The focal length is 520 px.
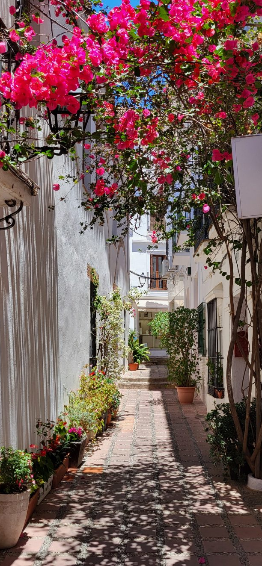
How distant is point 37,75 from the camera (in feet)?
9.30

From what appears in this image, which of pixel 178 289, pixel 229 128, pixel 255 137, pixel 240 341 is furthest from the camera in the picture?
pixel 178 289

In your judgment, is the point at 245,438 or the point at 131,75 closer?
the point at 131,75

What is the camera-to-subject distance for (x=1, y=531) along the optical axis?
385 cm

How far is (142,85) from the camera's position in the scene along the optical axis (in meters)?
4.53

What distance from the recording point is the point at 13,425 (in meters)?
4.70

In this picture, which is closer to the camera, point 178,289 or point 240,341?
point 240,341

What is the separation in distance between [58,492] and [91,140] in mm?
3560

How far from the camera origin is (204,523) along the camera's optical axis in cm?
451

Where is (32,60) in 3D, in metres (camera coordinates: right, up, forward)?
(-0.53, 1.20, 2.85)

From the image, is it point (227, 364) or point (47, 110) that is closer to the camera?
point (47, 110)

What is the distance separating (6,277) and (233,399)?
2.81 m

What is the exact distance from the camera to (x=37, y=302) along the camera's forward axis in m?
5.76

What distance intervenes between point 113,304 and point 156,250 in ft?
71.1

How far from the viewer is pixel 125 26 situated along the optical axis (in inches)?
145

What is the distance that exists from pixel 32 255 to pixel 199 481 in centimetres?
312

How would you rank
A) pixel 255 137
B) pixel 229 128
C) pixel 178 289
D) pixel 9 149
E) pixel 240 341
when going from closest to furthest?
1. pixel 9 149
2. pixel 255 137
3. pixel 229 128
4. pixel 240 341
5. pixel 178 289

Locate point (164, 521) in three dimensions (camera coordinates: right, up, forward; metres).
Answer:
(0.30, -2.12, 4.56)

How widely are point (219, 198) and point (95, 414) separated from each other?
363cm

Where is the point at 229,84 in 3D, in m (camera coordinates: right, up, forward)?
(0.73, 1.48, 3.92)

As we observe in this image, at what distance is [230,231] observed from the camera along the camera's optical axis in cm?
615

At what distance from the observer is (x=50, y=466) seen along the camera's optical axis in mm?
4857

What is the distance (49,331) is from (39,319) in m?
0.54
